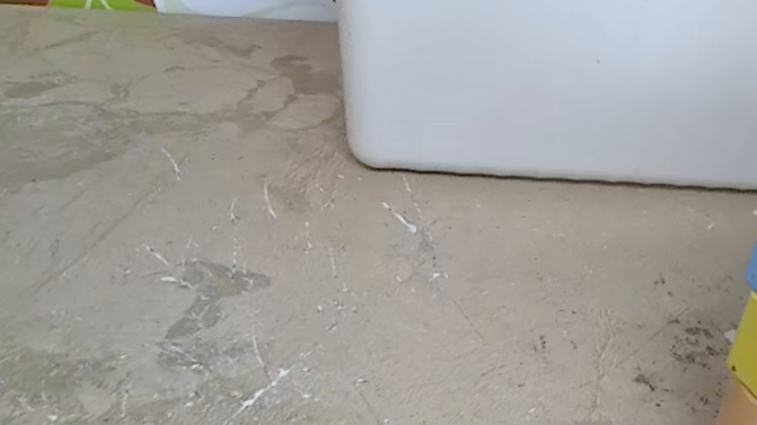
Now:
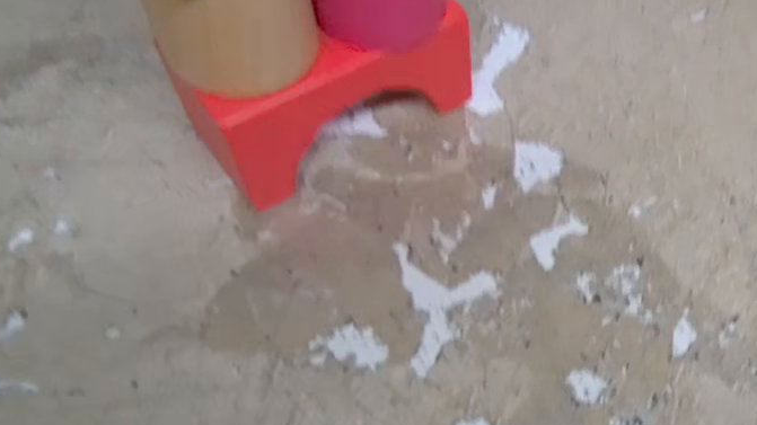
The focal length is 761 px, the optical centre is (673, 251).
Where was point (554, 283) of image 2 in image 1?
out of view
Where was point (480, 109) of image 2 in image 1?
out of view
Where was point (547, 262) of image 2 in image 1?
out of view
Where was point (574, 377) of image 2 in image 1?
out of view
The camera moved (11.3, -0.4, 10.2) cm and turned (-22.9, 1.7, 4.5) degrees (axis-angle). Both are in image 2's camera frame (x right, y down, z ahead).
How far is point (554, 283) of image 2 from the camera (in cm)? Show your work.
In image 1: out of view, so can't triangulate
Estimated depth ≈ 18.4 cm
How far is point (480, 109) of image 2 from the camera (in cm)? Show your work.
In image 1: out of view, so can't triangulate
Estimated depth ≈ 20.7 cm
